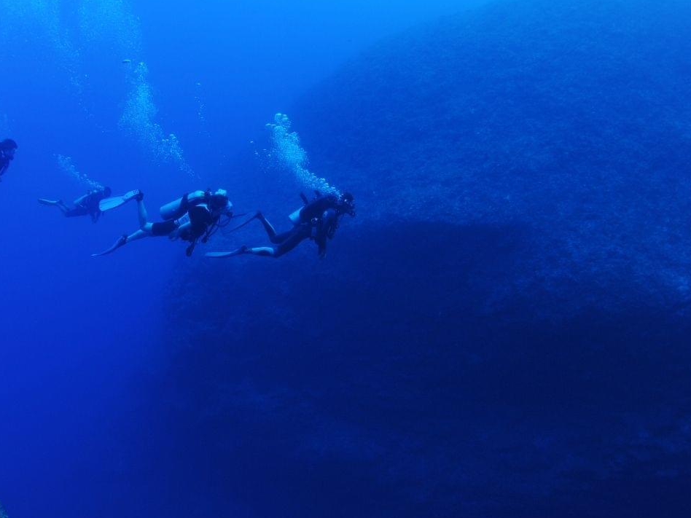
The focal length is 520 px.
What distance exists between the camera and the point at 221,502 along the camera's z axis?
17.1 metres

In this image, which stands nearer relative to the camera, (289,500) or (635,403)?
(635,403)

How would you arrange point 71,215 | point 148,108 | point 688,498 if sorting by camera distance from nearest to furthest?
point 688,498 → point 71,215 → point 148,108

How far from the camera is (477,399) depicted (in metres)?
13.0

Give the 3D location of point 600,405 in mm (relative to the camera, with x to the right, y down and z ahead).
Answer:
(5172, 3011, 11767)

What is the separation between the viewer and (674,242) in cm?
1145

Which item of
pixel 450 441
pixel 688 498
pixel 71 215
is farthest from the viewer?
pixel 71 215

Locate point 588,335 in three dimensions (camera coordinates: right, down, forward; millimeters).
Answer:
(4761, 1506, 11260)

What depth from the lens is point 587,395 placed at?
38.9 feet

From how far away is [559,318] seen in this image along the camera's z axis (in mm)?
11299

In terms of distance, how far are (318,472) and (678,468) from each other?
815 cm

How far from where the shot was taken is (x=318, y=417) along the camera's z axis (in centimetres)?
1479

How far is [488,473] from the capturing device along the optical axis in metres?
12.9

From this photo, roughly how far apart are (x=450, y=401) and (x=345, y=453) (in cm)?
325

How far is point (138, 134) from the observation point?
173 ft

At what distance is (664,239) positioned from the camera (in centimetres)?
1149

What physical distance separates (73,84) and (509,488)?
56182mm

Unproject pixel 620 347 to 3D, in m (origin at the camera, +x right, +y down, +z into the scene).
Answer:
(5.34, 1.73, 11.25)

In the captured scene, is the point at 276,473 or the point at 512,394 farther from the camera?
the point at 276,473

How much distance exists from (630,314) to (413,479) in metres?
6.50

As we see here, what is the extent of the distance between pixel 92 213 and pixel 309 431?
31.6 ft

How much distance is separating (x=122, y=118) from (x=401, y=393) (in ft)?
166

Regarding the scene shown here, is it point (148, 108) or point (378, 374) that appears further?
point (148, 108)
